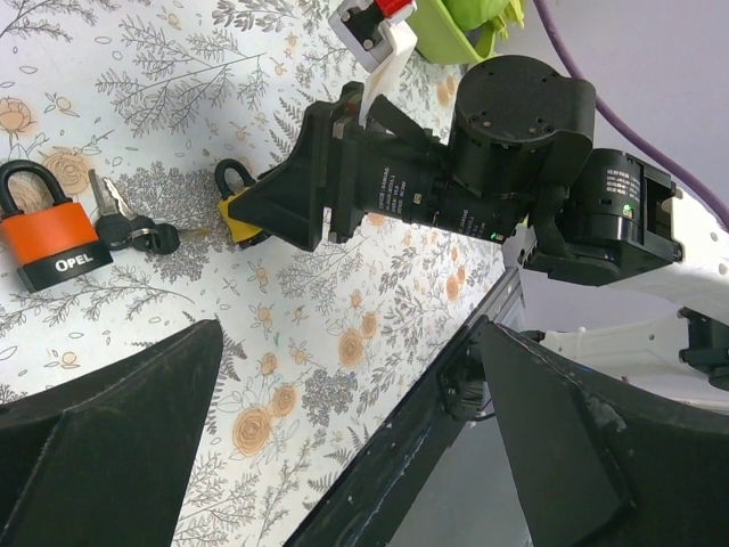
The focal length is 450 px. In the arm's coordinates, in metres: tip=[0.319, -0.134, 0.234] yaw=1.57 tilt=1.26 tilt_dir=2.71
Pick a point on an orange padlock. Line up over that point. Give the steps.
Orange padlock: pixel (57, 247)
Going straight down, the gripper lands at: (84, 338)
Error right in the image ≈ -0.029 m
Error up in the image ≈ 0.049 m
Image right, in the arm's axes = (cos(yaw), sin(yaw)) = (cos(1.57), sin(1.57)) = (0.001, 1.000)
Image up, in the arm's axes = (-sin(yaw), cos(yaw)) = (-1.000, 0.001)
Move = error right × image right + error up × image up = -0.029 × (0.001, 1.000) + 0.049 × (-1.000, 0.001) = (-0.049, -0.029) m
Goal = tip + move = (0.319, -0.134) + (-0.049, -0.029) = (0.270, -0.163) m
Distance to move = √((-0.049)² + (-0.029)²) = 0.057 m
Lined up already (within 0.02 m)? 0.057 ≥ 0.02, so no
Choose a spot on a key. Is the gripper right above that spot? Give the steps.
Key: pixel (117, 221)
Going straight down, the gripper lands at: (84, 338)
Error right in the image ≈ 0.009 m
Error up in the image ≈ 0.076 m
Image right, in the arm's axes = (cos(yaw), sin(yaw)) = (cos(1.57), sin(1.57)) = (0.001, 1.000)
Image up, in the arm's axes = (-sin(yaw), cos(yaw)) = (-1.000, 0.001)
Move = error right × image right + error up × image up = 0.009 × (0.001, 1.000) + 0.076 × (-1.000, 0.001) = (-0.076, 0.009) m
Goal = tip + move = (0.319, -0.134) + (-0.076, 0.009) = (0.243, -0.125) m
Distance to move = √((-0.076)² + 0.009²) = 0.077 m
Lined up (within 0.02 m)? 0.077 ≥ 0.02, so no
